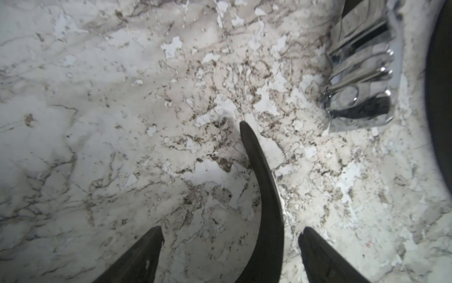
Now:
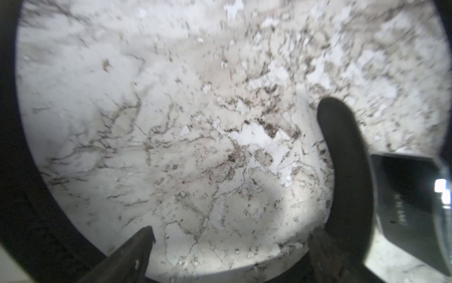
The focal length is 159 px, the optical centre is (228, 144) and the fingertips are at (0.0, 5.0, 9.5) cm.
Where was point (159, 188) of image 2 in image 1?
[107, 250]
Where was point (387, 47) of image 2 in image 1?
[323, 70]
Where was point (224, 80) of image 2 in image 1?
[169, 120]
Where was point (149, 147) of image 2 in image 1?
[90, 205]
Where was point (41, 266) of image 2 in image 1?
out of view
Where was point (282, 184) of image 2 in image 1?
[245, 218]
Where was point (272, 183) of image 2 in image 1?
[234, 219]
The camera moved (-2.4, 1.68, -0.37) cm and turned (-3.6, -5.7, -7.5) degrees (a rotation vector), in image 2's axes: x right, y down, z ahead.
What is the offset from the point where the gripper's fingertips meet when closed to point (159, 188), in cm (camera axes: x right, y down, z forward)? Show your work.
Same point in image 1: (107, 250)
Lens distortion: small
Corrected for the turn = (107, 250) rotated by (3.6, 5.7, 7.5) degrees = (123, 216)
Shift in x = 123 - 159 = -36 px
Pixels from centre = 123 - 228 = -105 px
Depth = (focal length * move right - pixels from centre * move ahead) / shift = (159 * (-2.4) - (-105) * (-0.37)) / (-36) = (-381.6 - 38.85) / (-36) = -420.45 / (-36) = 11.7 cm
Right of the camera = (x - centre x) * depth / focal length = (159 - 228) * 11.7 / 159 = -5.1 cm
Down from the camera = (y - centre y) * depth / focal length = (188 - 144) * 11.7 / 159 = 3.2 cm
From the fingertips = (right, down, depth) - fingertips = (-5.1, 3.2, 11.7) - (0.0, 5.0, 9.5) = (-5.1, -1.8, 2.2) cm
Between the fingers? no
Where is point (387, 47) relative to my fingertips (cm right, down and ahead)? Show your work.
Same point in image 1: (323, 70)
Lens distortion: small
Corrected for the turn = (323, 70) rotated by (3.6, 5.7, 7.5) degrees = (360, 67)
Shift in x = 360 - 387 = -27 px
Pixels from centre = 360 - 228 = 132 px
Depth = (focal length * move right - pixels from centre * move ahead) / shift = (159 * (-2.4) - 132 * (-0.37)) / (-27) = (-381.6 - (-48.84)) / (-27) = -332.76 / (-27) = 12.3 cm
Right of the camera ~ 12.4 cm
Down from the camera ~ -7.0 cm
From the fingertips = (right, down, depth) - fingertips = (12.4, -7.0, 12.3) - (0.0, 5.0, 9.5) = (12.4, -12.0, 2.8) cm
Between the fingers? no
